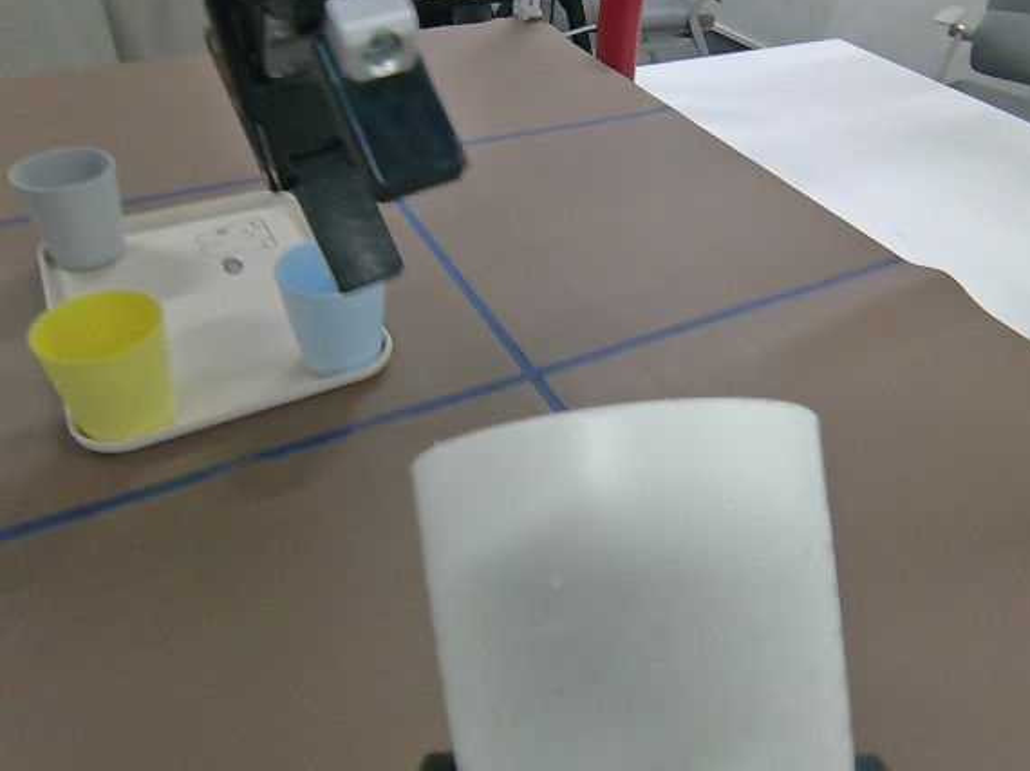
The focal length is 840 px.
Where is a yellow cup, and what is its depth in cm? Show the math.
Position in the image: (98, 345)
Opposite edges: (90, 295), (112, 440)
Size in pixels = sqrt((112 - 90)^2 + (440 - 295)^2) = 147 px
Real size: about 9.6 cm
Distance from the camera = focal length * real size / size in pixels = 840 * 9.6 / 147 = 54.9 cm
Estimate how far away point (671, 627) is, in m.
0.11
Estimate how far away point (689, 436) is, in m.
0.11
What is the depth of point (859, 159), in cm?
122.3
